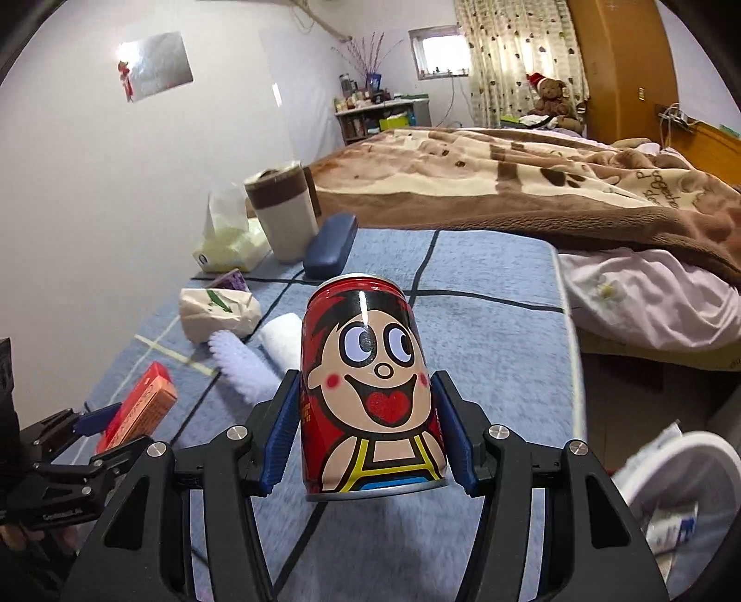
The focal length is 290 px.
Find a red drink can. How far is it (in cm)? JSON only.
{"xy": [371, 440], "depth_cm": 7.9}
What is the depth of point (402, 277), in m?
0.31
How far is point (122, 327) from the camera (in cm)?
95.1
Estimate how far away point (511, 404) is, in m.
0.17
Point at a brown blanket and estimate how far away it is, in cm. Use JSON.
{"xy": [574, 193], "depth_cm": 51.0}
